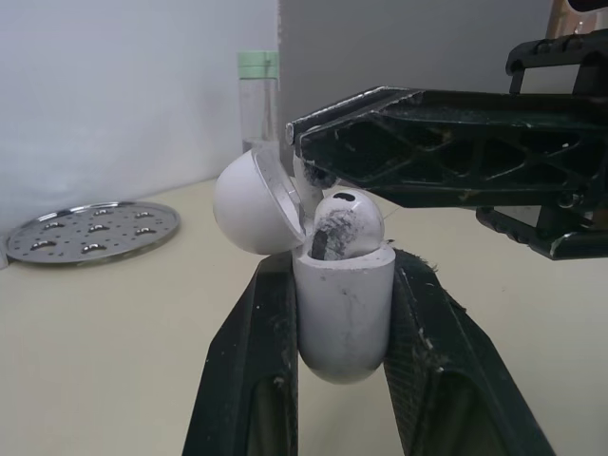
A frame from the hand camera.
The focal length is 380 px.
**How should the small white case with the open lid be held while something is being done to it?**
Grip its sides gently, lid clear.

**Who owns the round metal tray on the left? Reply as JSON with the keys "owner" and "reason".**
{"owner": null, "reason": "The photo can't show who owns the tray."}

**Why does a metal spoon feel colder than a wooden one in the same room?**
Metal conducts heat away from your hand faster than wood does.

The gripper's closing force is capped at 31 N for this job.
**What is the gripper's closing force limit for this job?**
The closing force is limited to 31 N.

**Estimate the distance between the camera and the white earbud case at pixel [343, 309]. Roughly is fine.**
69mm.

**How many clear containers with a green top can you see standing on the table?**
There is one clear container with a green top.

**Please verify whether the lens is less than 80mm from pixel [526, 69]. (Y/N)**
N.

